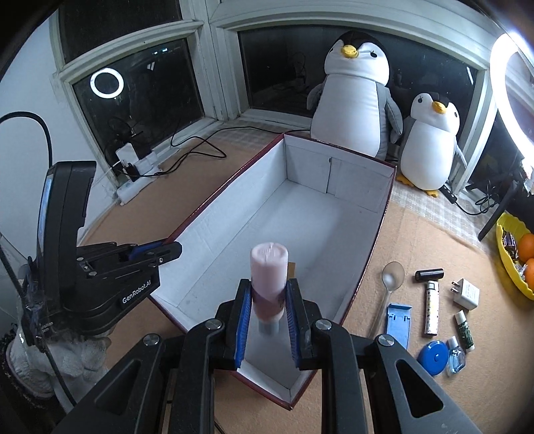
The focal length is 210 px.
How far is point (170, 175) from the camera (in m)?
0.455
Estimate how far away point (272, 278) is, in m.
0.109
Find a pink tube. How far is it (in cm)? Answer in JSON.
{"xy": [268, 277], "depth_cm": 10.9}
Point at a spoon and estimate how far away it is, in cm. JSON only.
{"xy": [388, 290], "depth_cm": 24.2}
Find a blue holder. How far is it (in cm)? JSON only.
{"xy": [397, 323], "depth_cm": 21.1}
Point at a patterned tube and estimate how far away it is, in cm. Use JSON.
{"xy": [431, 306], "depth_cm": 20.7}
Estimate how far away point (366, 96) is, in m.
0.289
